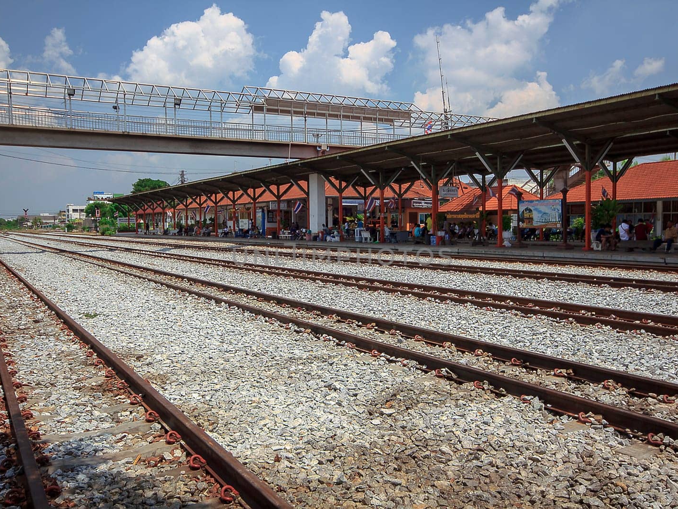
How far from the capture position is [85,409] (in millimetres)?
5003

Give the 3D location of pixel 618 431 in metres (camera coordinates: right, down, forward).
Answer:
(2.15, 1.36, 4.11)

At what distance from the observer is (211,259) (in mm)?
22720

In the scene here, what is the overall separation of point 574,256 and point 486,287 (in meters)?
9.59

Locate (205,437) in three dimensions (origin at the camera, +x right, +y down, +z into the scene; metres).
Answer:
(-0.98, 1.34, 3.93)

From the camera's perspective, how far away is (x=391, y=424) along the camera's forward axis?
4.49 m

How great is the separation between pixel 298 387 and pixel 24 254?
101 ft

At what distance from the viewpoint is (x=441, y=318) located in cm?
878

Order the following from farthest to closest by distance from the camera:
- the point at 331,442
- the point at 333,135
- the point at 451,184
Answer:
the point at 333,135 > the point at 451,184 > the point at 331,442

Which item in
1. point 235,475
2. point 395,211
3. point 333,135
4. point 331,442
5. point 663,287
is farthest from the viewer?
point 395,211

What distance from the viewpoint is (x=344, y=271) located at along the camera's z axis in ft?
55.2

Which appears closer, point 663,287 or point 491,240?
point 663,287

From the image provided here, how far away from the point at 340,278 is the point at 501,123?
9765 mm

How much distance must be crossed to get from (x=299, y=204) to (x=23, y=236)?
174 ft

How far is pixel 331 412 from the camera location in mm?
4778

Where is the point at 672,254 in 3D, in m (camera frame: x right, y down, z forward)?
(12.08, -0.02, 19.34)

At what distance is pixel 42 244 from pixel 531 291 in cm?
4476

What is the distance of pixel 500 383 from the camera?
5171 millimetres

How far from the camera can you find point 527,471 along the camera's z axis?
142 inches

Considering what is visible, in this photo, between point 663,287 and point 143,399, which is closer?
point 143,399

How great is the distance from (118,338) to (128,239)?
47.8 m

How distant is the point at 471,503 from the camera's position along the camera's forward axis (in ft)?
10.6
